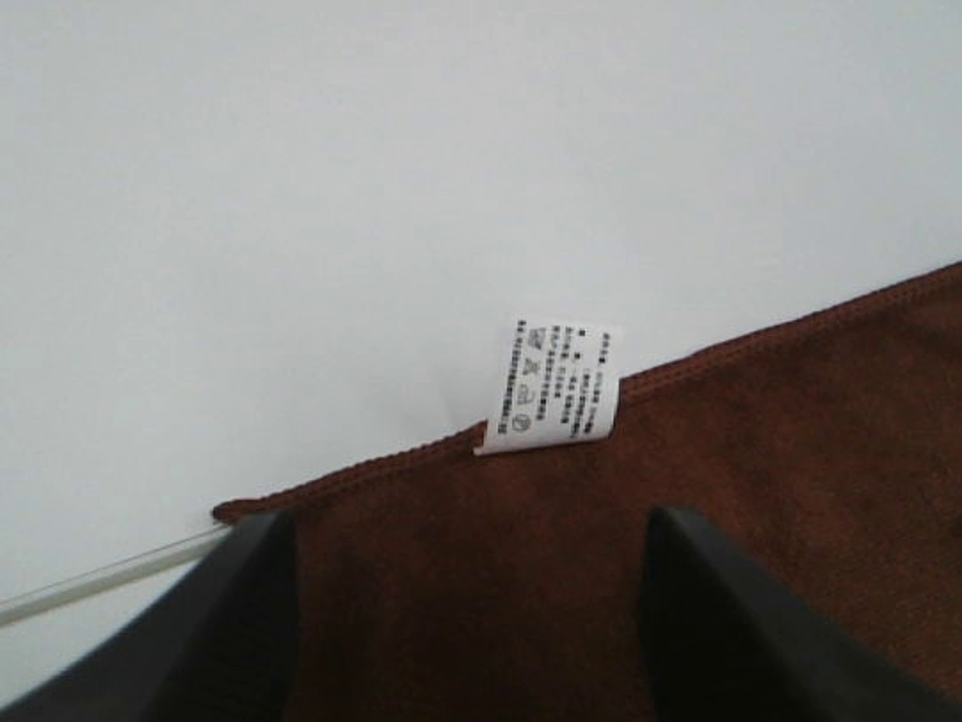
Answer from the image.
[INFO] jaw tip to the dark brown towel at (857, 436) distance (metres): 0.127
